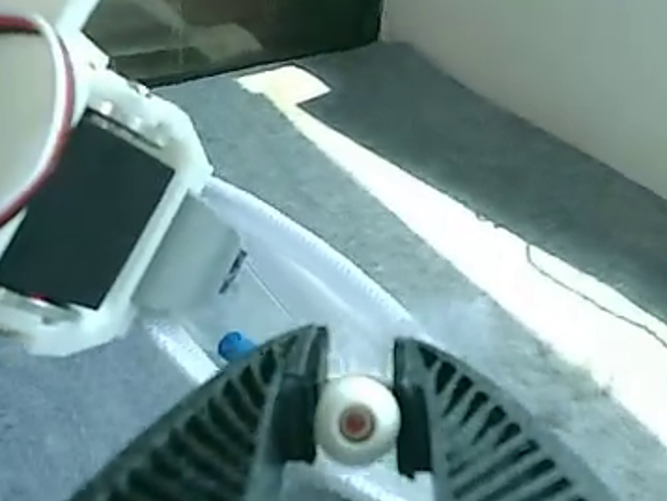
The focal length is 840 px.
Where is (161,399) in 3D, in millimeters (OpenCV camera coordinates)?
(-81, 70, 414)

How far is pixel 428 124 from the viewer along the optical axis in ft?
2.153

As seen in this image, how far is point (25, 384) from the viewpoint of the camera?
1.386 feet

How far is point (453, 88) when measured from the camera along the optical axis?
71.1 cm

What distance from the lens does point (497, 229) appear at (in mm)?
539

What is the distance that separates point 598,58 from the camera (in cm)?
58.4

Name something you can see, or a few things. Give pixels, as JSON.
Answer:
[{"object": "pouch", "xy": [329, 285]}]

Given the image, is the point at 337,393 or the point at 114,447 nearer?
the point at 337,393

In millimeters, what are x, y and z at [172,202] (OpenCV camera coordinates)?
(-32, -10, 170)

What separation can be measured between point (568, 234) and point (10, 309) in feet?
1.426

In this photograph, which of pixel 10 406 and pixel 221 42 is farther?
pixel 221 42

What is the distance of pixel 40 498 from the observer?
36.8 centimetres

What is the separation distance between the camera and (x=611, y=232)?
0.536 m

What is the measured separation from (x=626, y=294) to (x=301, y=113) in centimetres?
30.1

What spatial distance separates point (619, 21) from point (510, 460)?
526 mm

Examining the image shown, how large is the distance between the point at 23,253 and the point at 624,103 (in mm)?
508

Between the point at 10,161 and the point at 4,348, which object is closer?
the point at 10,161

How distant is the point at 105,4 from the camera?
694mm
